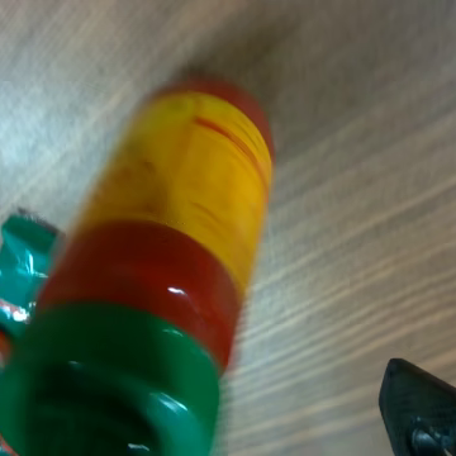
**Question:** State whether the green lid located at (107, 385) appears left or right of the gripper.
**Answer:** Left.

